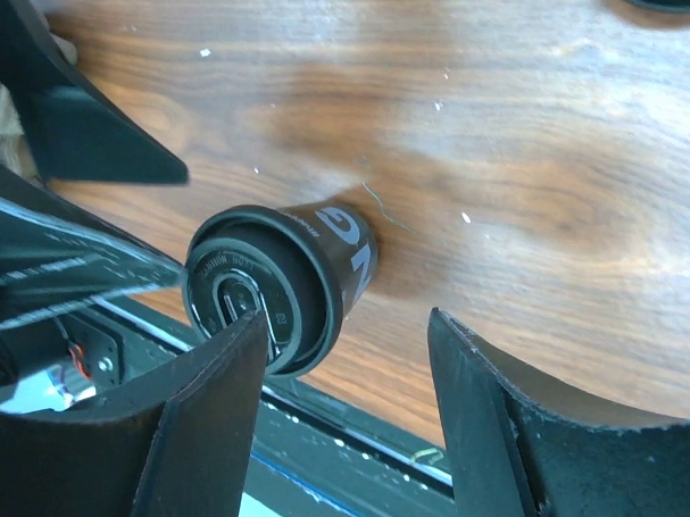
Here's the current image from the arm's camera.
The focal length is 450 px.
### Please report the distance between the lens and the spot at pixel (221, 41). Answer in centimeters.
30.2

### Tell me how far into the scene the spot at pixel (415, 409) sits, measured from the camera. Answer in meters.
0.310

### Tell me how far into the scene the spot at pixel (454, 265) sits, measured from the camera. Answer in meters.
0.267

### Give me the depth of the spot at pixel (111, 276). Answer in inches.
7.6

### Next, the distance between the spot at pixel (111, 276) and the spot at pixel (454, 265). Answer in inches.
7.2

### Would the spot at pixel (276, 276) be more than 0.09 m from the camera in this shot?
yes

